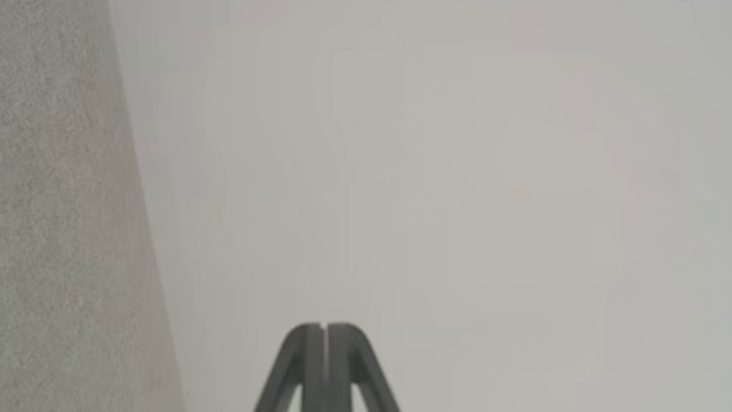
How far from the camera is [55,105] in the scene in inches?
11.64

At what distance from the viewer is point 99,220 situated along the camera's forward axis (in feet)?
1.115

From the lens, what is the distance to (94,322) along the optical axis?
325 mm

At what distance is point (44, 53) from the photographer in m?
0.288

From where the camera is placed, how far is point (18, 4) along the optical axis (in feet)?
0.874

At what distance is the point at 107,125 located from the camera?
0.364m

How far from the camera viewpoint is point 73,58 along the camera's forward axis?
0.318 meters
